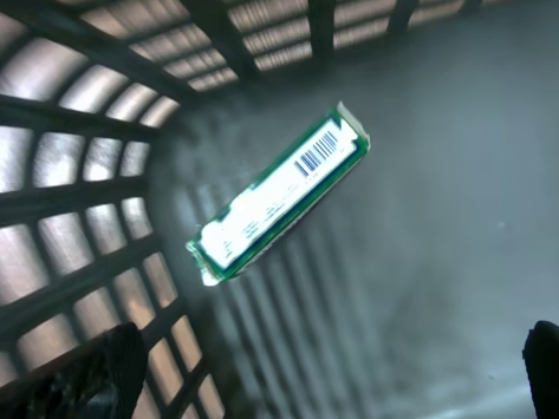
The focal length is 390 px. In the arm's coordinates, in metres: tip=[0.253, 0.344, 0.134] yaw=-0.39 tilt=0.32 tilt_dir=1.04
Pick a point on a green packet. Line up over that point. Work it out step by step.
Green packet: at (287, 188)
Going straight down, the gripper lands at: (326, 240)
Offset right in the picture ≈ -0.018 m
Offset up in the picture ≈ 0.030 m
Picture right, in the arm's axes = (cos(yaw), sin(yaw)) = (cos(-0.39), sin(-0.39)) = (0.925, -0.380)
Picture up, in the arm's axes = (-sin(yaw), cos(yaw)) = (0.380, 0.925)
Move = offset right * picture right + offset up * picture up = -0.018 * (0.925, -0.380) + 0.030 * (0.380, 0.925) = (-0.005, 0.035) m
New position = tip + move = (0.253, 0.344) + (-0.005, 0.035) = (0.248, 0.379) m
Distance to move = sqrt((-0.005)^2 + 0.035^2) = 0.035 m
Lined up to begin with (within 0.02 m)? 0.035 >= 0.02, so no
